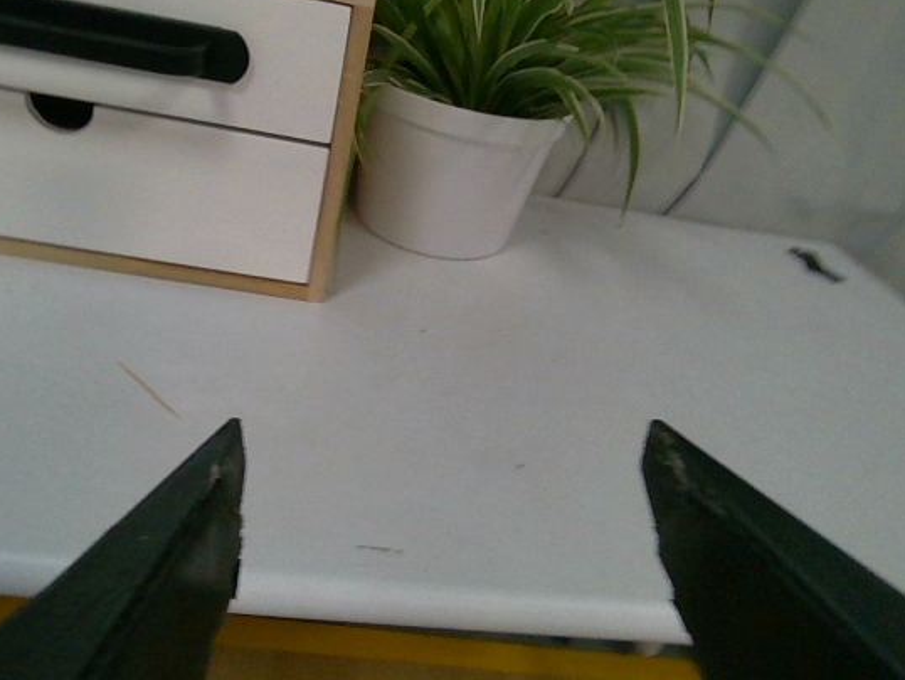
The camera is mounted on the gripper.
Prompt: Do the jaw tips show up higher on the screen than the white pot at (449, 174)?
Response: no

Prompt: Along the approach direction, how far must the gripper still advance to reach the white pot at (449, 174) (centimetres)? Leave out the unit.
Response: 39.3

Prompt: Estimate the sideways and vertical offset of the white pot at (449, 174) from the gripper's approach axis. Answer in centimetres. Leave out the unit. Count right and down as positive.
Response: [+4.4, +10.8]

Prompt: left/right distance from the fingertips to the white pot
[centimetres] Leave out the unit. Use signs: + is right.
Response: +4.4

